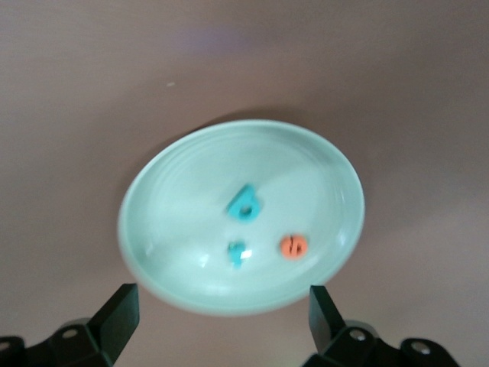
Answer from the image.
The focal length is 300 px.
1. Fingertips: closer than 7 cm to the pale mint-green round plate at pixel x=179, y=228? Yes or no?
No.
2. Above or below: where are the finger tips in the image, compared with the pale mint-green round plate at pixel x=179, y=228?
Below.
